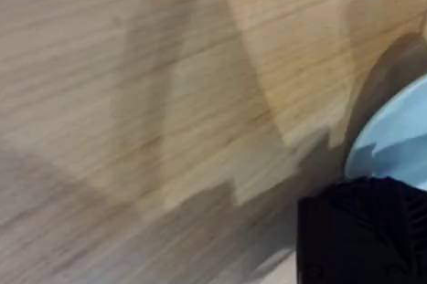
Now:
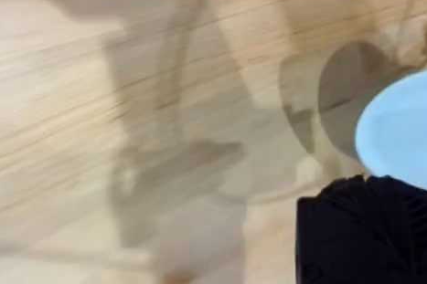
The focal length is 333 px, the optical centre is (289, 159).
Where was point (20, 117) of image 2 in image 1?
out of view
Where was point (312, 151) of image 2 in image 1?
hidden
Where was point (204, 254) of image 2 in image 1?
out of view
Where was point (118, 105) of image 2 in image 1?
out of view
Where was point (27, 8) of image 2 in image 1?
out of view
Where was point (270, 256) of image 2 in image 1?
out of view
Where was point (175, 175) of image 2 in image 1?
out of view
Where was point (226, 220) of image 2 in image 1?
out of view
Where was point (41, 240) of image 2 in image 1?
out of view
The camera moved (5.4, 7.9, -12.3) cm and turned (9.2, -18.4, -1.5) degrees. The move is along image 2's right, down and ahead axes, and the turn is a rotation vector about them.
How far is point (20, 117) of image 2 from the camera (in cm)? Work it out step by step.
Same point in image 1: out of view, so can't triangulate
Depth ~ 18.7 cm
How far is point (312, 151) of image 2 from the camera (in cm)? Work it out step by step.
Same point in image 1: hidden, so can't triangulate
Depth ~ 29.6 cm
